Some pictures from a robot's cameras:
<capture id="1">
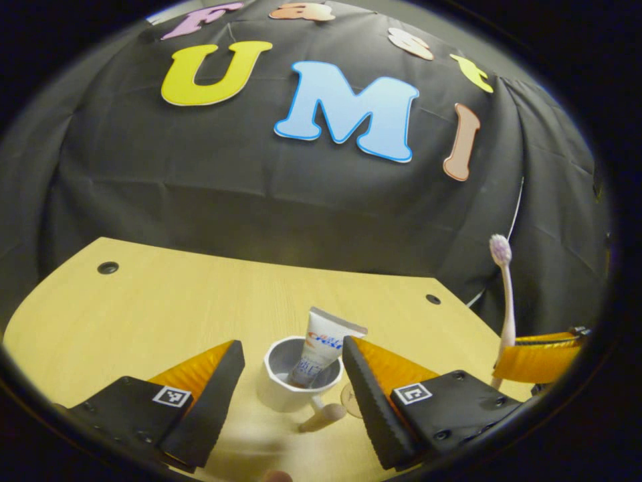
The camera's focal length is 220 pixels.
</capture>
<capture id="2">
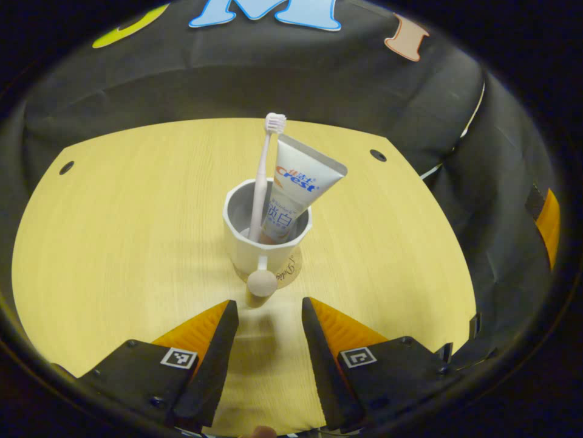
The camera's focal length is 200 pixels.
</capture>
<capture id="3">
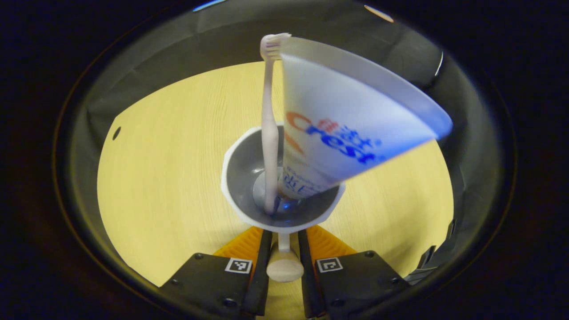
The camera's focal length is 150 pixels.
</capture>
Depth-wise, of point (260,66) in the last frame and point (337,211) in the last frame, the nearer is point (337,211) in the last frame.
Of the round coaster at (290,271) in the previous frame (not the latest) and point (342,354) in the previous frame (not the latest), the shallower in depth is point (342,354) in the previous frame (not the latest).
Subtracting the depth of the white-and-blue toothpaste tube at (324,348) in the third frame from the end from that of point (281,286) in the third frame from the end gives thirty-three centimetres.
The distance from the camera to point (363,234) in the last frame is seventeen centimetres.
